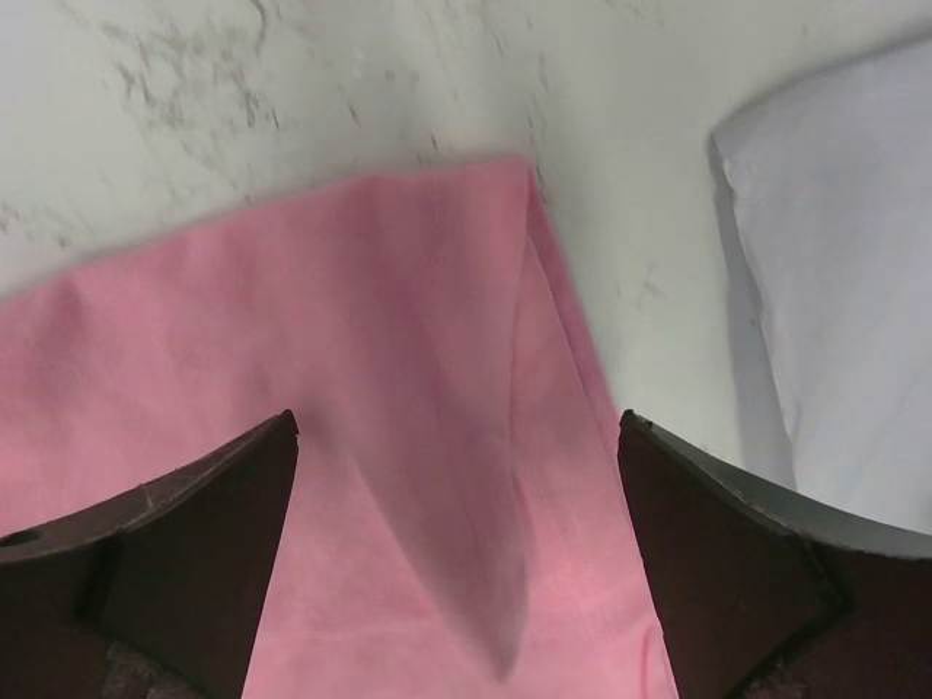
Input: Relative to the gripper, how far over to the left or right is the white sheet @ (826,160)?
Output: 9.6 cm right, roughly.
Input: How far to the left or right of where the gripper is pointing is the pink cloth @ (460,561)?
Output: Around 0.1 cm right.
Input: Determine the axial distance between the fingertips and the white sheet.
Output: Looks like 5.0 cm.
